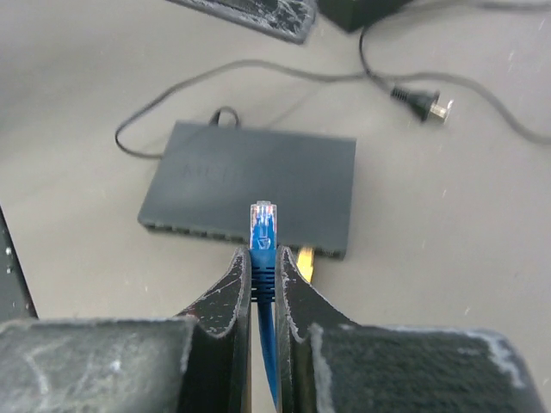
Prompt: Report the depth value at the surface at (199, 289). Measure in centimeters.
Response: 25.1 centimeters

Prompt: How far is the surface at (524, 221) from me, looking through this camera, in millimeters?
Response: 266 millimeters

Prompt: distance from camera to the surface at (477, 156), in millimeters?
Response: 298 millimeters

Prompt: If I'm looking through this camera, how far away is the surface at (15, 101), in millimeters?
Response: 357 millimeters

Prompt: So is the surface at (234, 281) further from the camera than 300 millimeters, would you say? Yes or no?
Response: no

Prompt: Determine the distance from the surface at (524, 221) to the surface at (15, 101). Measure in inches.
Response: 19.7 inches

